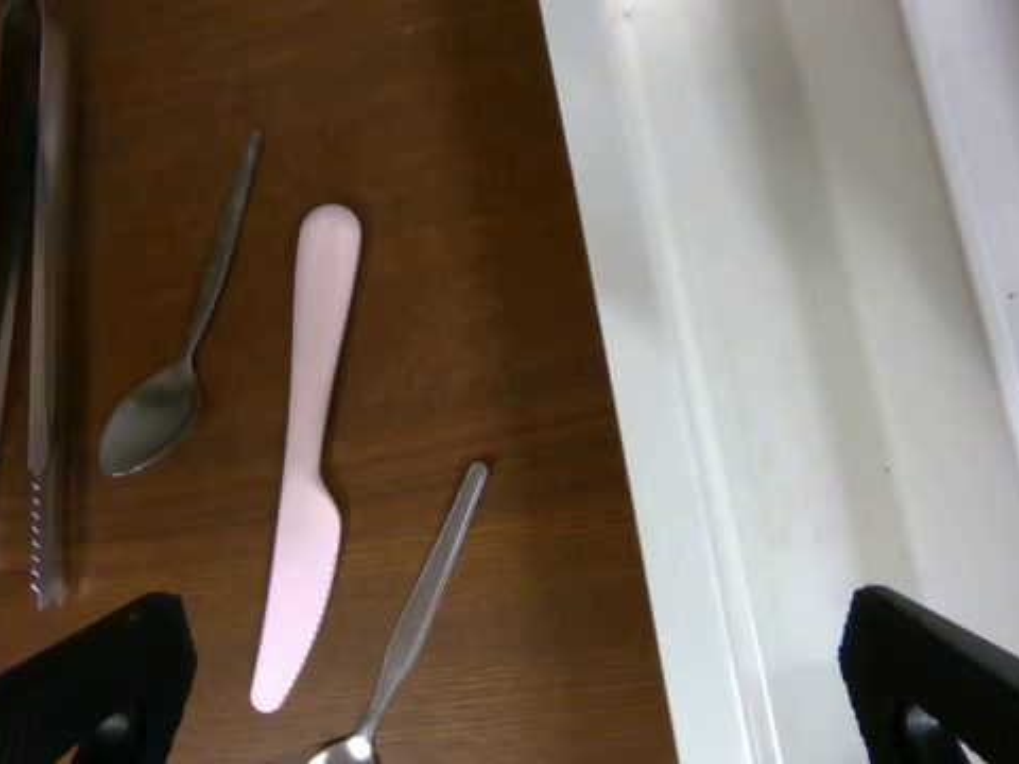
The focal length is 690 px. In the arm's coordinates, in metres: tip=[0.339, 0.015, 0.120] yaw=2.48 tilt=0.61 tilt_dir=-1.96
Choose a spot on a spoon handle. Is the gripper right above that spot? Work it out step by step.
Spoon handle: at (234, 209)
Where the gripper would land: (592, 540)
Offset right in the picture ≈ -0.134 m
Offset up in the picture ≈ 0.117 m
Picture right, in the arm's axes = (cos(yaw), sin(yaw)) = (cos(2.48), sin(2.48)) = (-0.789, 0.614)
Picture up, in the arm's axes = (-sin(yaw), cos(yaw)) = (-0.614, -0.789)
Move = offset right × picture right + offset up × picture up = -0.134 × (-0.789, 0.614) + 0.117 × (-0.614, -0.789) = (0.034, -0.175) m
New position = tip + move = (0.339, 0.015) + (0.034, -0.175) = (0.373, -0.160) m
Distance to move = √(0.034² + (-0.175)²) = 0.178 m
Lined up (within 0.02 m)? 0.178 ≥ 0.02, so no
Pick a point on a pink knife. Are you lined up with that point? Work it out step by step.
Pink knife: at (330, 234)
Where the gripper would land: (592, 540)
Offset right in the picture ≈ -0.094 m
Offset up in the picture ≈ 0.104 m
Picture right, in the arm's axes = (cos(yaw), sin(yaw)) = (cos(2.48), sin(2.48)) = (-0.789, 0.614)
Picture up, in the arm's axes = (-sin(yaw), cos(yaw)) = (-0.614, -0.789)
Move = offset right × picture right + offset up × picture up = -0.094 × (-0.789, 0.614) + 0.104 × (-0.614, -0.789) = (0.010, -0.140) m
New position = tip + move = (0.339, 0.015) + (0.010, -0.140) = (0.349, -0.125) m
Distance to move = √(0.010² + (-0.140)²) = 0.140 m
Lined up (within 0.02 m)? 0.140 ≥ 0.02, so no
